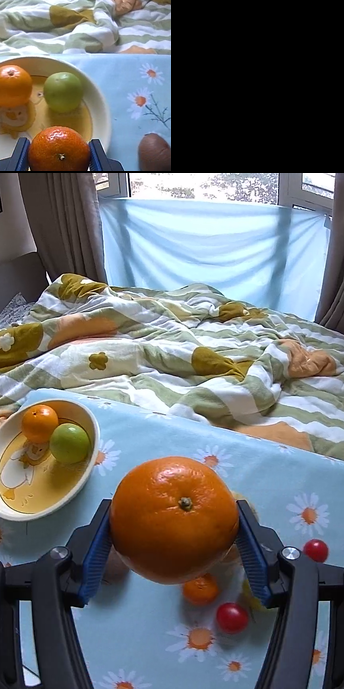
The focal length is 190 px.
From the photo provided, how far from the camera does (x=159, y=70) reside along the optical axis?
0.365m

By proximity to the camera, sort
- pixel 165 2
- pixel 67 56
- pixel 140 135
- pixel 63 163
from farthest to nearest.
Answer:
pixel 165 2 → pixel 67 56 → pixel 140 135 → pixel 63 163

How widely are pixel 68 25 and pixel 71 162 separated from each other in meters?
0.640

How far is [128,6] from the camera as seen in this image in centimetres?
86.4

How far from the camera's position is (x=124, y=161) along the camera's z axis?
0.239 m

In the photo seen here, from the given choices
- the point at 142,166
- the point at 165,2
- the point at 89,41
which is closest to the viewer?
the point at 142,166

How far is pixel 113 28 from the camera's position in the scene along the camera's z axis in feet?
2.123

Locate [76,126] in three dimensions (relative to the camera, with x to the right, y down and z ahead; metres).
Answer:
(-0.011, 0.053, 0.249)

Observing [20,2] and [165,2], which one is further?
[165,2]

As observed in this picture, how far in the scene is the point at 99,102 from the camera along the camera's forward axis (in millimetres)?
253

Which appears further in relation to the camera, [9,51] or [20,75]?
[9,51]

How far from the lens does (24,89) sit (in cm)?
23.1

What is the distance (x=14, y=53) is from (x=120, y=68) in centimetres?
31.8

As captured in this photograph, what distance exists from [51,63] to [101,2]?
1.863ft

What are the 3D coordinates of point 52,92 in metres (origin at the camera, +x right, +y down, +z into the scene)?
(-0.039, 0.008, 0.231)

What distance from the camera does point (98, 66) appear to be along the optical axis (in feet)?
1.106

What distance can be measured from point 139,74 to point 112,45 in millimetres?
326

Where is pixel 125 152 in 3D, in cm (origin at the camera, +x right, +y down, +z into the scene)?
(5.6, 8.9, 24.7)

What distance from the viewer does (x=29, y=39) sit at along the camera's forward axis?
0.626 m

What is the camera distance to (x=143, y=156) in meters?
0.224

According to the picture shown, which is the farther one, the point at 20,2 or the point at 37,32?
the point at 20,2

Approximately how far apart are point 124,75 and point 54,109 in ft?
0.495

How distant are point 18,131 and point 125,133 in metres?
0.146
